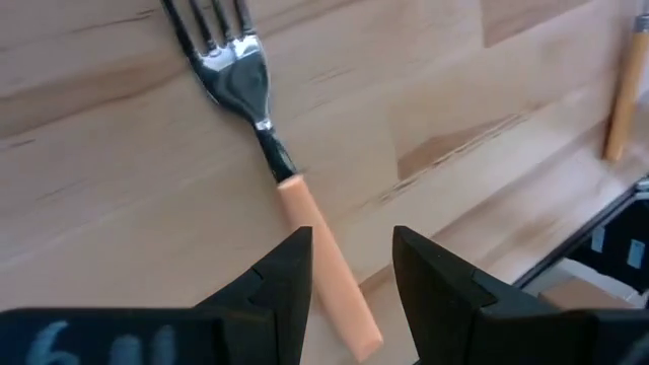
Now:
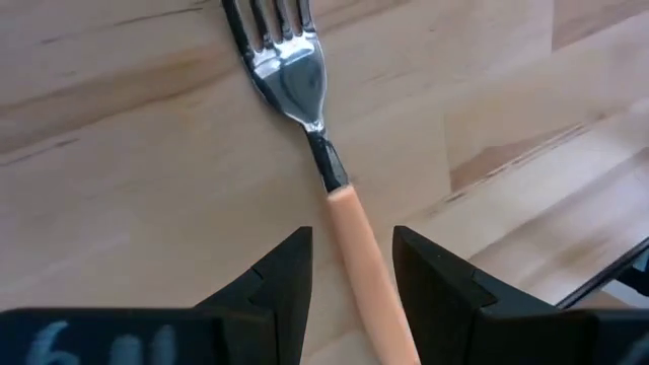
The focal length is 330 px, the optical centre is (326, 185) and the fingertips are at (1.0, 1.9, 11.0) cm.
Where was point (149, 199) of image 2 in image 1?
[110, 192]
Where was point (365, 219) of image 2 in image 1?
[315, 206]
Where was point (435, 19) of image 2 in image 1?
[371, 21]
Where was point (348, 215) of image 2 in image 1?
[298, 203]
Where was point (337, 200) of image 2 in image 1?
[286, 189]
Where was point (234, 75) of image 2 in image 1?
[183, 77]
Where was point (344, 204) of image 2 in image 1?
[293, 192]
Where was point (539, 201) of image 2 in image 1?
[488, 185]
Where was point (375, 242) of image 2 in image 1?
[327, 227]
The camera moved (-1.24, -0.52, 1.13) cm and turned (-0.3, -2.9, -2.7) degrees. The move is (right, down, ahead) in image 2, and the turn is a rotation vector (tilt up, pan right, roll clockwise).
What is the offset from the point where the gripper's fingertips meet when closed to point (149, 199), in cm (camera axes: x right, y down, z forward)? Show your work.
Match in image 1: (110, 192)
Lens distortion: small
Corrected for the turn = (110, 192) rotated by (0.3, 2.9, 2.7) degrees = (133, 181)
Shift in y = 181 − 199 = -18 px
Pixels from centre = 181 − 185 = -4 px
Depth = (focal length × move down − pixels from centre × move ahead) / shift = (330 × (-0.52) − (-4) × 1.13) / (-18) = (-171.6 − (-4.52)) / (-18) = -167.08 / (-18) = 9.3 cm
Right of the camera = (x − centre x) × depth / focal length = (149 − 326) × 9.3 / 330 = -5.0 cm
Down from the camera = (y − centre y) × depth / focal length = (199 − 185) × 9.3 / 330 = 0.4 cm
From the fingertips = (right, down, depth) − fingertips = (-5.0, 0.4, 9.3) − (1.0, 1.9, 11.0) = (-6.0, -1.5, -1.7) cm
Between the fingers? no
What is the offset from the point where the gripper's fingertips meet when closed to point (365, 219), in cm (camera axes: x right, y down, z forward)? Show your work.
Match in image 1: (315, 206)
Lens distortion: small
Corrected for the turn = (315, 206) rotated by (0.3, 2.9, 2.7) degrees = (331, 204)
Shift in x = 331 − 365 = -34 px
Pixels from centre = 331 − 326 = 5 px
Depth = (focal length × move right − pixels from centre × move ahead) / shift = (330 × (-1.24) − 5 × 1.13) / (-34) = (-409.2 − 5.65) / (-34) = -414.85 / (-34) = 12.2 cm
Right of the camera = (x − centre x) × depth / focal length = (365 − 326) × 12.2 / 330 = 1.4 cm
Down from the camera = (y − centre y) × depth / focal length = (219 − 185) × 12.2 / 330 = 1.3 cm
From the fingertips = (right, down, depth) − fingertips = (1.4, 1.3, 12.2) − (1.0, 1.9, 11.0) = (0.4, -0.6, 1.2) cm
Between the fingers? maybe
